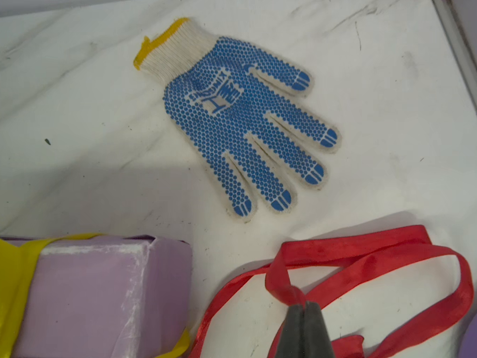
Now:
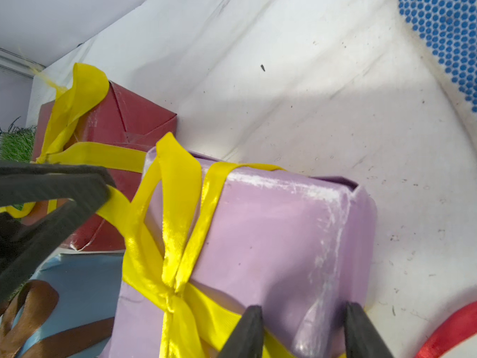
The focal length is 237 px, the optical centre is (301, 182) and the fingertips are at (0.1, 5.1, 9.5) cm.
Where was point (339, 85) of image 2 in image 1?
[128, 158]
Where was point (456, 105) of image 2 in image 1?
[206, 171]
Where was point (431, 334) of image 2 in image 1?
[207, 317]
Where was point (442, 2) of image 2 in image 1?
[190, 110]
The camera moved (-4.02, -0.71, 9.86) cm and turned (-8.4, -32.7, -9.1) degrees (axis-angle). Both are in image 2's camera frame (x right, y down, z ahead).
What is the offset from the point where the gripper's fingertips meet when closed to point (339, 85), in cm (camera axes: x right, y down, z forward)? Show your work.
Match in image 1: (128, 158)
Lens distortion: small
With the camera's turn undone = (128, 158) rotated by (8.4, 32.7, 9.1) degrees = (292, 116)
Disparity in x = 292 - 339 = -47 px
Pixels from centre = 292 - 301 = -9 px
Depth = (focal length * move right - pixels from centre * move ahead) / disparity = (237 * (-4.02) - (-9) * 9.86) / (-47) = (-952.74 - (-88.74)) / (-47) = -864 / (-47) = 18.4 cm
Right of the camera: about 3.0 cm
Down from the camera: about -7.0 cm
From the fingertips = (right, down, depth) - fingertips = (3.0, -7.0, 18.4) - (0.1, 5.1, 9.5) = (2.9, -12.1, 8.9) cm
Between the fingers? no
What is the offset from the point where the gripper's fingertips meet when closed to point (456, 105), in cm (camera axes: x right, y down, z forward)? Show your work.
Match in image 1: (206, 171)
Lens distortion: small
With the camera's turn undone = (206, 171) rotated by (8.4, 32.7, 9.1) degrees = (351, 133)
Disparity in x = 351 - 456 = -105 px
Pixels from centre = 351 - 301 = 50 px
Depth = (focal length * move right - pixels from centre * move ahead) / disparity = (237 * (-4.02) - 50 * 9.86) / (-105) = (-952.74 - 493) / (-105) = -1445.74 / (-105) = 13.8 cm
Right of the camera: about 9.0 cm
Down from the camera: about -4.1 cm
From the fingertips = (right, down, depth) - fingertips = (9.0, -4.1, 13.8) - (0.1, 5.1, 9.5) = (8.9, -9.2, 4.3) cm
Between the fingers? no
